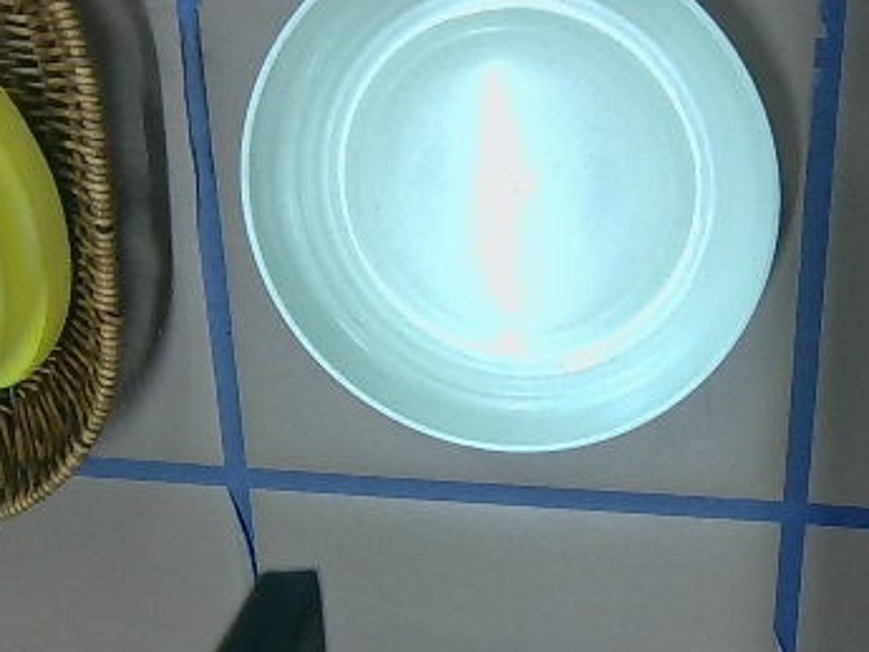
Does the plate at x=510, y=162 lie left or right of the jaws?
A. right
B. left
B.
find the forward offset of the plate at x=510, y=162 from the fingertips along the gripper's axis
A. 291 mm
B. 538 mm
A.
